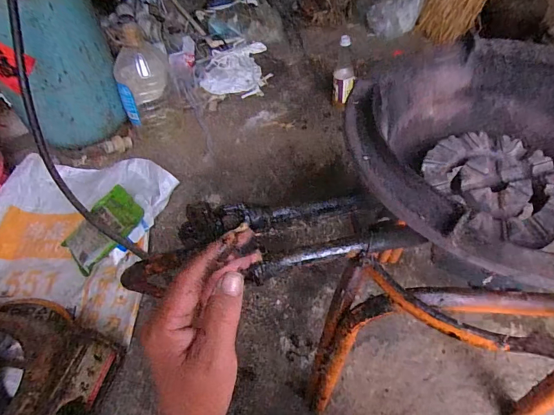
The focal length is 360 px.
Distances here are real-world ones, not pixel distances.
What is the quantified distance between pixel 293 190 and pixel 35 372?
71.1 cm

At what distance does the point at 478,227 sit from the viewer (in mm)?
345

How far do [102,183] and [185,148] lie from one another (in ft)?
0.907

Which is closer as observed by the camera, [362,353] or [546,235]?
[546,235]

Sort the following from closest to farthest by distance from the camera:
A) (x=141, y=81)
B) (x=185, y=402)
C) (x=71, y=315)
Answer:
1. (x=185, y=402)
2. (x=71, y=315)
3. (x=141, y=81)

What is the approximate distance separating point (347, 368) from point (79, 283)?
0.654 metres

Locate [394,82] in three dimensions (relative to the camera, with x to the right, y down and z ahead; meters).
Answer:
(0.129, -0.138, 0.399)

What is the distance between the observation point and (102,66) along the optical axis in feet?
3.408

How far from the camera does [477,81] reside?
43.0 cm

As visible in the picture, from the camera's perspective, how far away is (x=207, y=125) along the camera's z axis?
50.31 inches

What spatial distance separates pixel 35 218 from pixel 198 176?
1.538 feet

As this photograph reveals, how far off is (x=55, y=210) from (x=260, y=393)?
0.862m

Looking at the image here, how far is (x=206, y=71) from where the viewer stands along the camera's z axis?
4.712 ft

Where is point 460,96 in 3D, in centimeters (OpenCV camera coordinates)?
(22.0, -13.4, 43.7)

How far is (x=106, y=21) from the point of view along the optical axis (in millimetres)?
1693

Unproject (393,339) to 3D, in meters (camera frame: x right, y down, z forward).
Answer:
(0.242, 0.273, 0.752)

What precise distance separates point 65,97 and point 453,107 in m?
1.010

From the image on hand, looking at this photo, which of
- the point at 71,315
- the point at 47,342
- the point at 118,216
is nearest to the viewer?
the point at 47,342

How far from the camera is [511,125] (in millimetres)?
440

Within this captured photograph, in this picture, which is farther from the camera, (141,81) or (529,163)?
(141,81)

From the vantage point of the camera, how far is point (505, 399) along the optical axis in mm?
670

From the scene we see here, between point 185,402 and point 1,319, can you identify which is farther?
point 1,319

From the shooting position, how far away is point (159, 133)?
1248 millimetres
